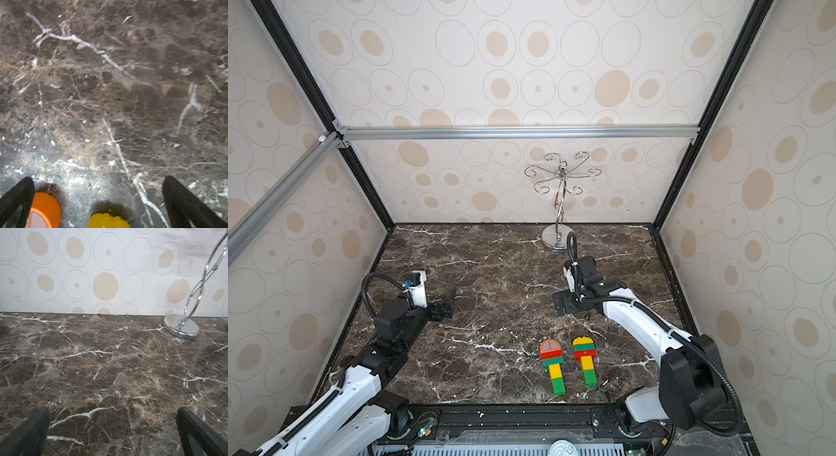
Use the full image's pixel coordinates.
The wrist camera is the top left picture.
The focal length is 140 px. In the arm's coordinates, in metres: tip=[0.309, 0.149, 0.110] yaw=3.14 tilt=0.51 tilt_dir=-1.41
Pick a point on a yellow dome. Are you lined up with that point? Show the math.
Yellow dome: pixel (107, 220)
Spot straight below the gripper: (105, 147)
Gap right in the picture ≈ 0.004 m
Gap up in the picture ≈ -0.088 m
Picture right, in the arm's axes = (cos(yaw), sin(yaw)) = (cos(3.14), sin(3.14)) = (-1.000, 0.002)
Picture up, in the arm's axes = (-sin(yaw), cos(yaw)) = (-0.002, -1.000)
Move = gap right × picture right + gap up × picture up = 0.004 × (-1.000, 0.002) + (-0.088) × (-0.002, -1.000) = (-0.004, 0.088) m
Goal = tip + move = (0.309, 0.149) + (-0.004, 0.088) = (0.305, 0.237) m
Length of the move = √((-0.004)² + 0.088²) = 0.088 m
Lined up (within 0.02 m)? 0.088 ≥ 0.02, so no
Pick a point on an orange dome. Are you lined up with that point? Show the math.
Orange dome: pixel (45, 209)
Spot straight below the gripper: (105, 147)
Gap right in the picture ≈ -0.081 m
Gap up in the picture ≈ -0.075 m
Picture right, in the arm's axes = (cos(yaw), sin(yaw)) = (cos(3.14), sin(3.14)) = (-1.000, 0.002)
Picture up, in the arm's axes = (-sin(yaw), cos(yaw)) = (-0.002, -1.000)
Move = gap right × picture right + gap up × picture up = -0.081 × (-1.000, 0.002) + (-0.075) × (-0.002, -1.000) = (0.081, 0.075) m
Goal = tip + move = (0.309, 0.149) + (0.081, 0.075) = (0.390, 0.224) m
Length of the move = √(0.081² + 0.075²) = 0.110 m
Lined up (within 0.02 m)? 0.110 ≥ 0.02, so no
